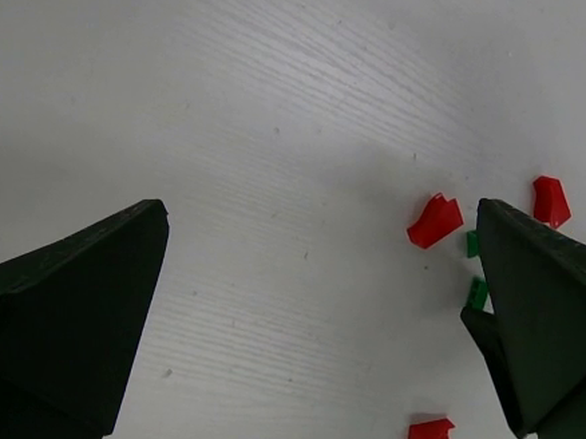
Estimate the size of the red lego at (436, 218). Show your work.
Physical size: about 3.5 cm
Endpoints: (410, 237), (457, 204)
Size in the image = sqrt((457 - 410)^2 + (237 - 204)^2) = 57 px
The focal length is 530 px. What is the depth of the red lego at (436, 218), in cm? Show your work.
Distance from the camera = focal length * physical size / size in the image = 530 * 3.5 / 57 = 32.5 cm
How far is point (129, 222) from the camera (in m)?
0.126
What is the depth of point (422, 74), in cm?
31.4
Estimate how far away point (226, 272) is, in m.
0.280
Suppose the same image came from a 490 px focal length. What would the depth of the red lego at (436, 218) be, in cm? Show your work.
Distance from the camera = focal length * physical size / size in the image = 490 * 3.5 / 57 = 30.1 cm
